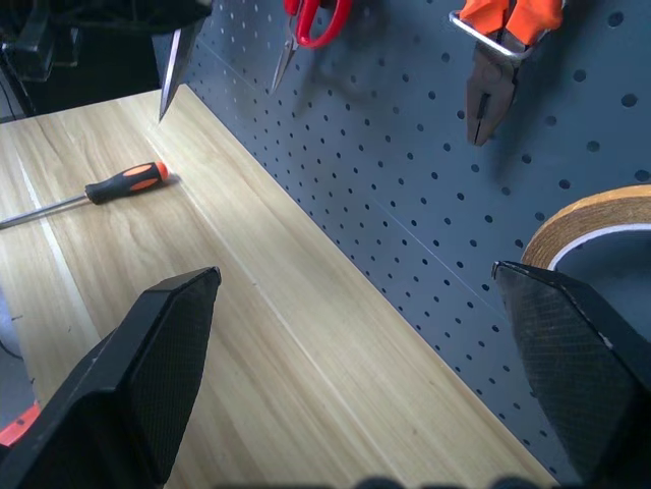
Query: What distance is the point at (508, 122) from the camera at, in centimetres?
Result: It's about 21.9 centimetres away.
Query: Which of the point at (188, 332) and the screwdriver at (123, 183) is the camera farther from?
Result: That's the screwdriver at (123, 183).
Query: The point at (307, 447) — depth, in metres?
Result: Estimated at 0.296 metres.
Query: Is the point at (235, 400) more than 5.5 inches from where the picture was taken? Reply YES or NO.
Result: YES
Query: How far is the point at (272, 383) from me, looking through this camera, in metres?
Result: Its depth is about 0.324 metres.
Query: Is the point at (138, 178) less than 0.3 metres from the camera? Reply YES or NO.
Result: NO
